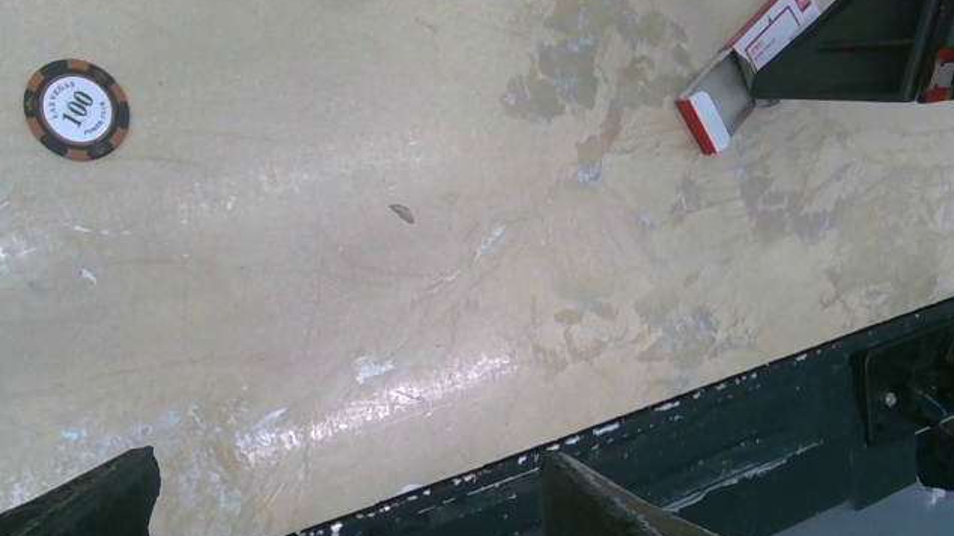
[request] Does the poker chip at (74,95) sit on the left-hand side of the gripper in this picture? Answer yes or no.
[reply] Yes.
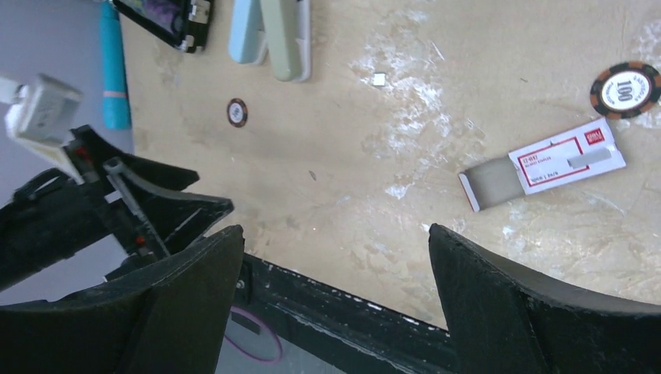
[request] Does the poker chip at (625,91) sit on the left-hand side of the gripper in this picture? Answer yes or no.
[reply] No.
